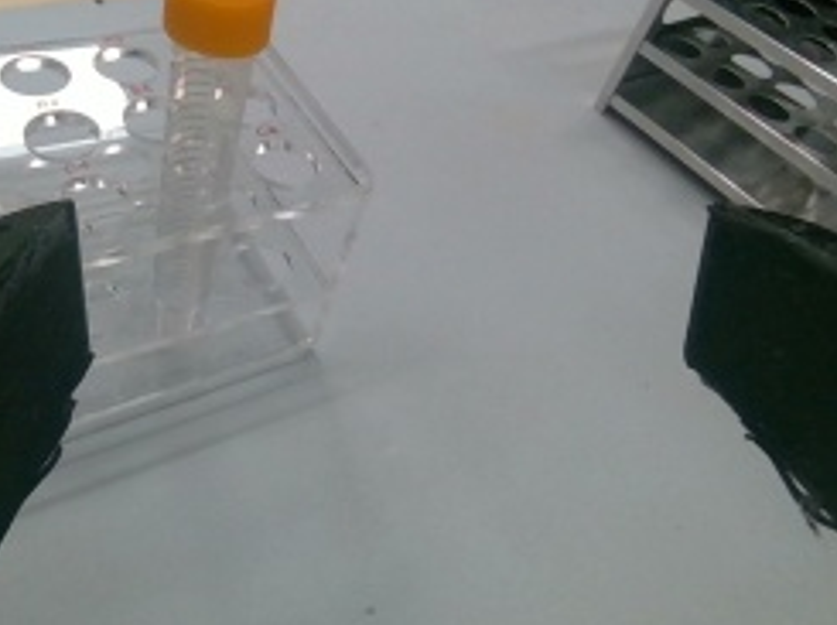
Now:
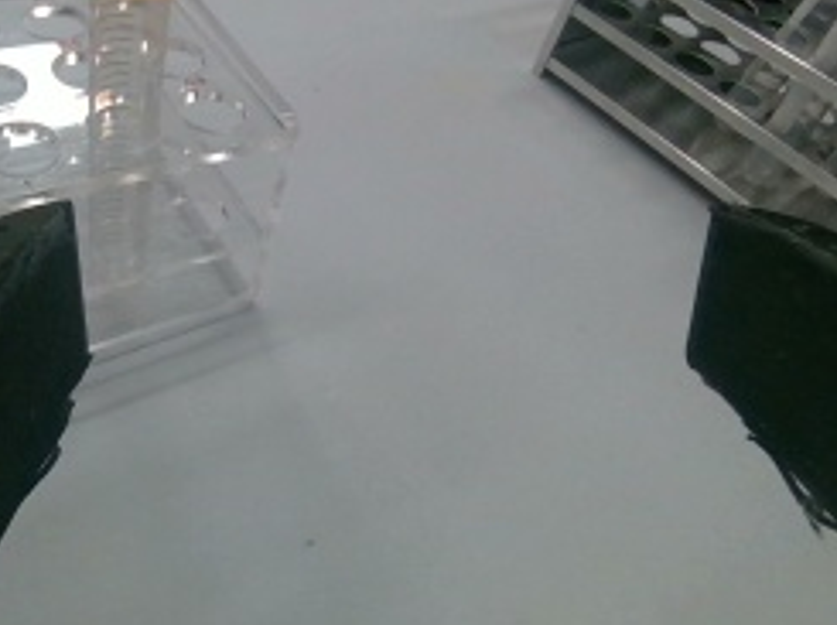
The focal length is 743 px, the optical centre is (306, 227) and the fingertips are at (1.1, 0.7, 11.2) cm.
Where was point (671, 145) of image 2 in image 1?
[736, 187]
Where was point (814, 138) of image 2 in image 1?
out of view
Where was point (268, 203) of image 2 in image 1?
[336, 257]
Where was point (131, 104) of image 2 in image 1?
[205, 159]
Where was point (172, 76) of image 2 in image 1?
[246, 128]
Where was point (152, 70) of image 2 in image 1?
[228, 125]
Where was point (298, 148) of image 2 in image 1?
[370, 201]
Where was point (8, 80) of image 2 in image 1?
[80, 128]
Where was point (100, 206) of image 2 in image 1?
[169, 261]
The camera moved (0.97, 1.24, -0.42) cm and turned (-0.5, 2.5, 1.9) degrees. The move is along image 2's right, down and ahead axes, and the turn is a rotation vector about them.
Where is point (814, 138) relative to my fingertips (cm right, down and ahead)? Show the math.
Match in image 1: out of view, so can't triangulate
Depth ≈ 29.4 cm
Right of the camera ≈ 20.3 cm
Down from the camera ≈ -3.6 cm
From the fingertips = (right, down, depth) - fingertips = (20.3, -3.6, 29.4) - (1.1, 0.7, 11.2) = (19.2, -4.3, 18.2) cm
Between the fingers? no
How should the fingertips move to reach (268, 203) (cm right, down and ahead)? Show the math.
Match in image 1: (336, 257)
Lens distortion: small
Corrected for the turn = (336, 257) rotated by (0.5, -2.5, -1.9) degrees = (304, 250)
Disparity in y = 250 - 203 = 47 px
Pixels from centre = 250 - 227 = 23 px
Depth = (focal length × move down - pixels from centre × move ahead) / disparity = (743 × 1.24 - 23 × (-0.42)) / 47 = (921.32 - (-9.66)) / 47 = 930.98 / 47 = 19.8 cm
Right of the camera = (x - centre x) × depth / focal length = (268 - 306) × 19.8 / 743 = -1.0 cm
Down from the camera = (y - centre y) × depth / focal length = (203 - 227) × 19.8 / 743 = -0.6 cm
From the fingertips = (right, down, depth) - fingertips = (-1.0, -0.6, 19.8) - (1.1, 0.7, 11.2) = (-2.1, -1.3, 8.6) cm
Between the fingers? no
